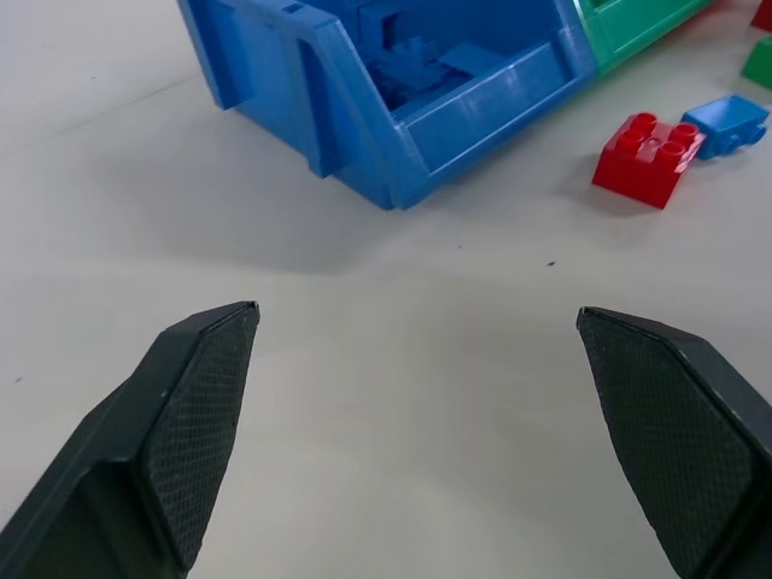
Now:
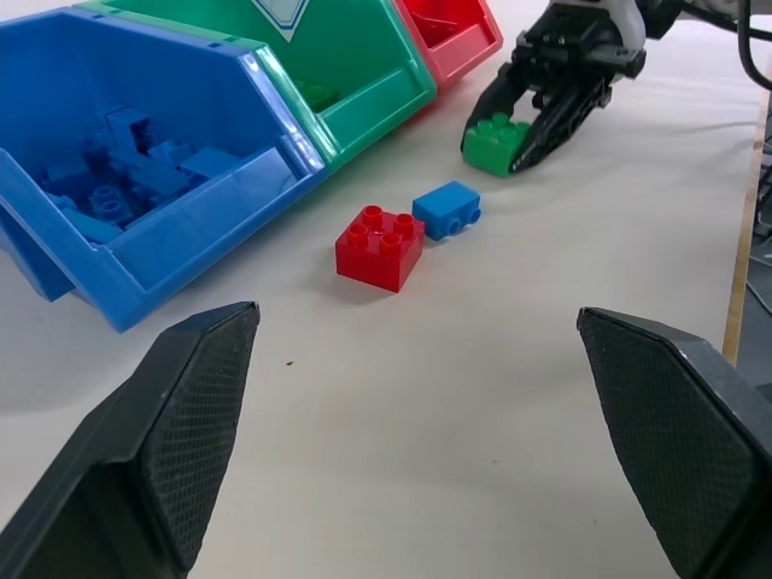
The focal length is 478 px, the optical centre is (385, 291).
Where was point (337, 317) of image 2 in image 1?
[595, 227]
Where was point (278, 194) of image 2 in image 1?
[547, 93]
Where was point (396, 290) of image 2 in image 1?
[661, 206]
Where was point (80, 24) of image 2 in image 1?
out of view
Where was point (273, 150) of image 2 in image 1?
[547, 45]
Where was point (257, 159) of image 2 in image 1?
[533, 53]
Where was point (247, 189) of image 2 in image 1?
[522, 84]
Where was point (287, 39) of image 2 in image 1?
out of view
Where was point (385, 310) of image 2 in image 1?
[648, 226]
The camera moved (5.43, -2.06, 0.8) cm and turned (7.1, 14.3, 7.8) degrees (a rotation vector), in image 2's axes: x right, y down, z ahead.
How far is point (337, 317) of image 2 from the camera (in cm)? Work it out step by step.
Same point in image 1: (595, 227)
Lens distortion: small
With the camera's turn undone = (595, 227) rotated by (-7.1, -14.3, -7.8) degrees = (457, 271)
Disparity in x = 457 - 337 = 120 px
Pixels from centre = 457 - 385 = 72 px
Depth = (focal length · move right - pixels from centre · move ahead) / disparity = (478 · 5.43 - 72 · 0.8) / 120 = (2595.54 - 57.6) / 120 = 2537.94 / 120 = 21.1 cm
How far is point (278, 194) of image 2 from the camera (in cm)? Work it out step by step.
Same point in image 1: (547, 93)
Lens distortion: small
With the camera's turn undone = (547, 93) rotated by (-7.1, -14.3, -7.8) degrees = (396, 156)
Disparity in x = 396 - 278 = 118 px
Pixels from centre = 396 - 385 = 11 px
Depth = (focal length · move right - pixels from centre · move ahead) / disparity = (478 · 5.43 - 11 · 0.8) / 118 = (2595.54 - 8.8) / 118 = 2586.74 / 118 = 21.9 cm
